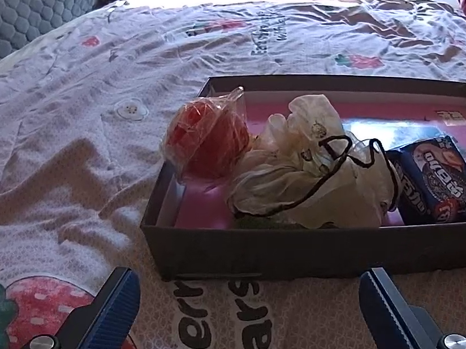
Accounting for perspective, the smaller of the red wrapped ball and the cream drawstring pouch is the red wrapped ball.
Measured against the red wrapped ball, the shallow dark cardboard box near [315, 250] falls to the right in the image.
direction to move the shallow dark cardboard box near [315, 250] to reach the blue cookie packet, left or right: right
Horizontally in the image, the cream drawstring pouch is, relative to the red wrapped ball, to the right.
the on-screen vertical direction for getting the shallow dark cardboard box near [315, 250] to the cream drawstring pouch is up
